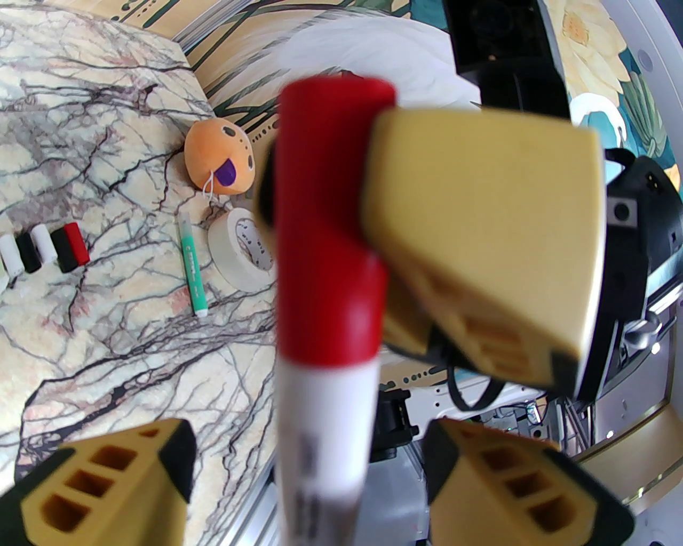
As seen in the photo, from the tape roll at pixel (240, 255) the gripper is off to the right.
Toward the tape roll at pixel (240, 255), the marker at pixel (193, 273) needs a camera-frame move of 0.044 meters to the right, 0.022 meters up and 0.057 meters forward.
